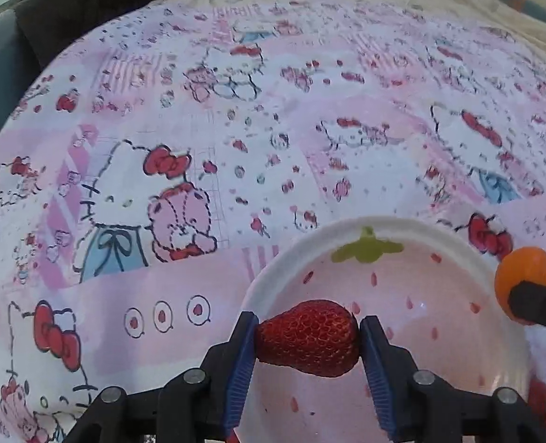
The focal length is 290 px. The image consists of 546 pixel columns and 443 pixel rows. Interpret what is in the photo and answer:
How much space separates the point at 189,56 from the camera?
0.32 meters

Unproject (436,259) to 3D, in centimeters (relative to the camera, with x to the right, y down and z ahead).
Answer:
(11.5, 2.5, 18.0)

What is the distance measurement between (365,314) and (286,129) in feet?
0.55

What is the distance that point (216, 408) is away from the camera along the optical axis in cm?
6.4

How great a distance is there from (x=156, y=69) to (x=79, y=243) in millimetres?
233

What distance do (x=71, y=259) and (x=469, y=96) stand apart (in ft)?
1.49

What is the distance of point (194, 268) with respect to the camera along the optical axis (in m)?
0.17

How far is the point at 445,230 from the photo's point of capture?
0.18 meters

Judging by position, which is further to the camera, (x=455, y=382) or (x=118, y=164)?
(x=118, y=164)

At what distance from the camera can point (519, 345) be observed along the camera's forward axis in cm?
13.1

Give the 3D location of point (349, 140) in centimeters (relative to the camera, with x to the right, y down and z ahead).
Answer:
(6.6, -7.3, 24.4)

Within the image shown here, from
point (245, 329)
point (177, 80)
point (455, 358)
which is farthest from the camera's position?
point (177, 80)

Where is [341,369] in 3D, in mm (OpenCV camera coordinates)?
(26, 58, 101)

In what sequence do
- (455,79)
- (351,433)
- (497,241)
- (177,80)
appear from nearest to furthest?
(351,433) < (497,241) < (177,80) < (455,79)

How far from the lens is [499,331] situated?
147 millimetres

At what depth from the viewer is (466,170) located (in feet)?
0.73

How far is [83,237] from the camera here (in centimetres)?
17.5

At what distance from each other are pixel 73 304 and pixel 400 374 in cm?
18.5

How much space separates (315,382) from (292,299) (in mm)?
52

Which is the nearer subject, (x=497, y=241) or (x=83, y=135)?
(x=497, y=241)

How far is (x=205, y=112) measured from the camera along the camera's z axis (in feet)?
0.85

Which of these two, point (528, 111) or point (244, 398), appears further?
point (528, 111)
